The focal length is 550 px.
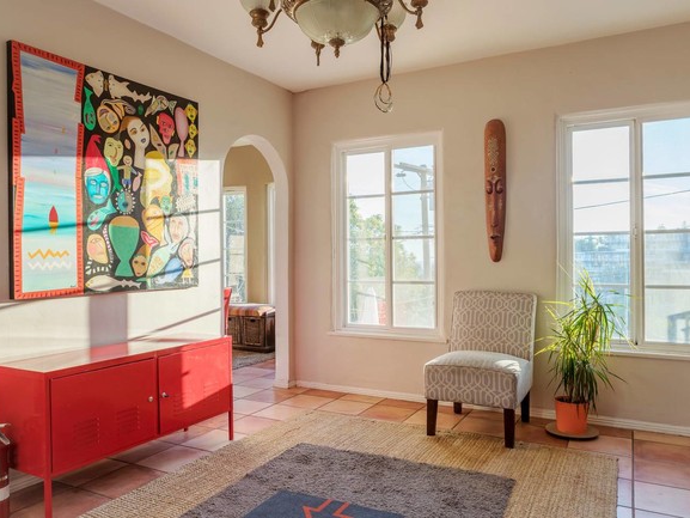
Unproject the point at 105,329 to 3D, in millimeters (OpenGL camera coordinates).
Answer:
(-1435, -423, -3303)

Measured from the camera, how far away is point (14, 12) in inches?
111

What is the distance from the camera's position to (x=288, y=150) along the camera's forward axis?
510cm

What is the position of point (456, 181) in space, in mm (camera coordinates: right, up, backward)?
(884, 618, -4425)

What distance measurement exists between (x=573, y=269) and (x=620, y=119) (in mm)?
1109

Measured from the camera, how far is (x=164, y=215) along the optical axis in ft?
12.1

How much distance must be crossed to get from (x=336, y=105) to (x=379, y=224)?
114cm

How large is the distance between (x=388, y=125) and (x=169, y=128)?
73.1 inches

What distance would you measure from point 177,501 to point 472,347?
2319 millimetres

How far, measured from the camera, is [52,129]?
2.96 meters

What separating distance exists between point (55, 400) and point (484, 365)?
95.1 inches

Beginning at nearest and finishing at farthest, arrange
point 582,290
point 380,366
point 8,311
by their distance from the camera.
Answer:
point 8,311, point 582,290, point 380,366

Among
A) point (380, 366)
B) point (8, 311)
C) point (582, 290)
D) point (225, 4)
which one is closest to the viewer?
point (8, 311)

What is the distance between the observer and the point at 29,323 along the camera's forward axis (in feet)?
9.46

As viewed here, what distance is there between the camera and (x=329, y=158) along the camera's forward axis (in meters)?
4.99

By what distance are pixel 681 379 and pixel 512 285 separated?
1.24 meters

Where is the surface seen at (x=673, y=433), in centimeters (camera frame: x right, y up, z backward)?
(219, -117, -374)

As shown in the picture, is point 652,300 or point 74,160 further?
point 652,300

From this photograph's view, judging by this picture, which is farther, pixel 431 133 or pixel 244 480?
pixel 431 133

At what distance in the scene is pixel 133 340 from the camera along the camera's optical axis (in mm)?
3469

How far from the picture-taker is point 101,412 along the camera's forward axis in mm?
2748

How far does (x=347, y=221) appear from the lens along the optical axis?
196 inches

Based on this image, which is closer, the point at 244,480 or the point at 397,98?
the point at 244,480
